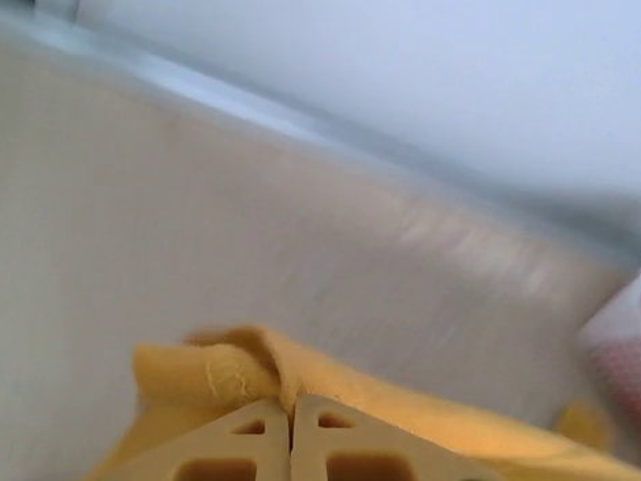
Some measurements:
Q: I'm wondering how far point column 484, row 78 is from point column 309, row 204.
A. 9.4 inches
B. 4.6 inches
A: A.
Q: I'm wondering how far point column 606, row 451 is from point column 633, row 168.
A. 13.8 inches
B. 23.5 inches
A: A.
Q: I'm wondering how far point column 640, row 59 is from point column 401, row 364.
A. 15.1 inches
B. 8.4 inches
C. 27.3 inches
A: A.
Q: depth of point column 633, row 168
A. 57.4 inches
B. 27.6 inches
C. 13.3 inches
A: B.
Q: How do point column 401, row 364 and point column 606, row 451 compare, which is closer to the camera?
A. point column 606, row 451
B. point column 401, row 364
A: B.
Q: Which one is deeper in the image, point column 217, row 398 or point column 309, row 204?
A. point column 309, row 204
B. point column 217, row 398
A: A.
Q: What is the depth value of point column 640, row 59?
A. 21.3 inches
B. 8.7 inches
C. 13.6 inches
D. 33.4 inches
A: A.
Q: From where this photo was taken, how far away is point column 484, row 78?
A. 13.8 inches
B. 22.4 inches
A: B.
